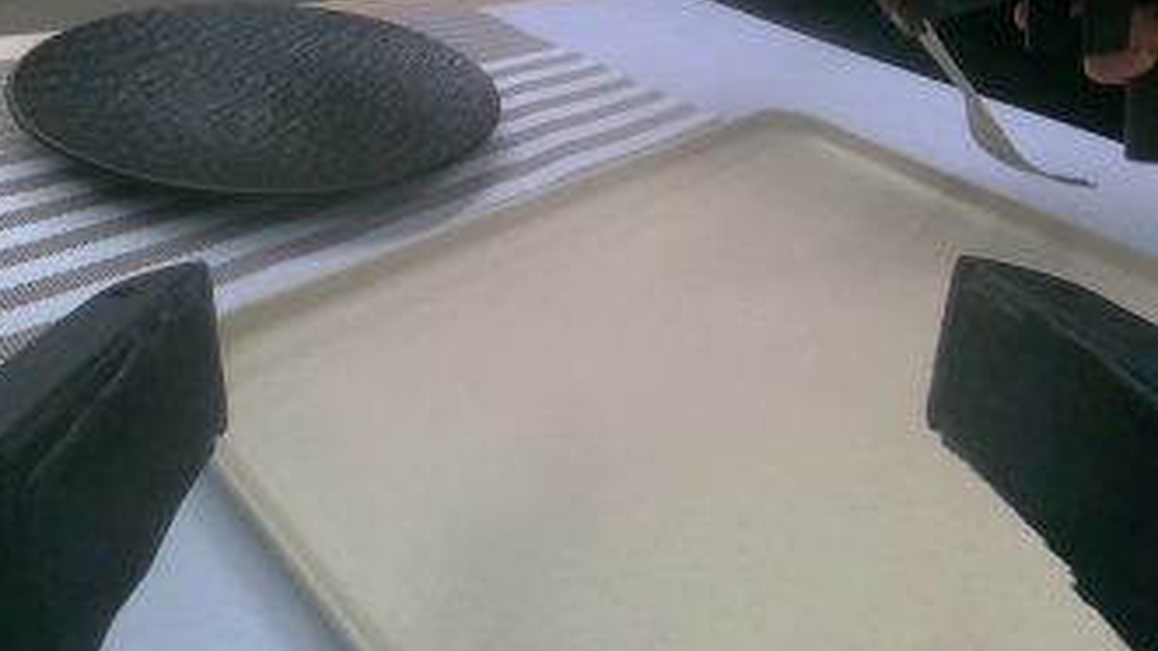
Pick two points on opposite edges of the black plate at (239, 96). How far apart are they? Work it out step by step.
Actual size ≈ 20.4 cm
Edges: (8, 99), (498, 99)
Size in the image = 498 - 8 = 490 px
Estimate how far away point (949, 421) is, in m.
0.088
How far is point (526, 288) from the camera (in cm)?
27.5
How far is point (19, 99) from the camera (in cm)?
29.6
